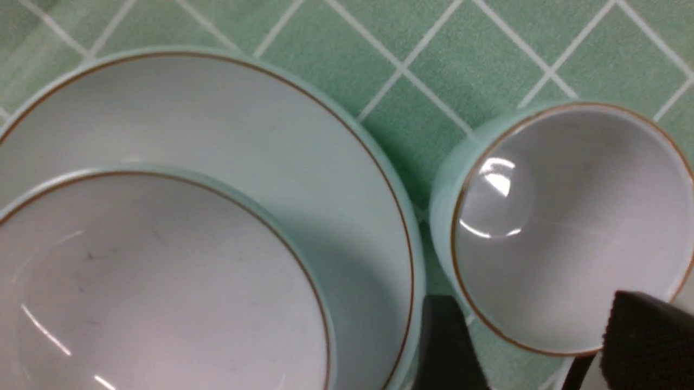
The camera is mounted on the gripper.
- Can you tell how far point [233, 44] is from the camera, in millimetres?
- 192 millimetres
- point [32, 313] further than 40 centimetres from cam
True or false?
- false
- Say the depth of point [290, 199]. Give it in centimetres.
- 19.7 centimetres
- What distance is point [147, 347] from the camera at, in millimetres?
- 206 millimetres
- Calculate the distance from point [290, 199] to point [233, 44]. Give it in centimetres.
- 6.4 centimetres
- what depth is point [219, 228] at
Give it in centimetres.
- 19.5 centimetres
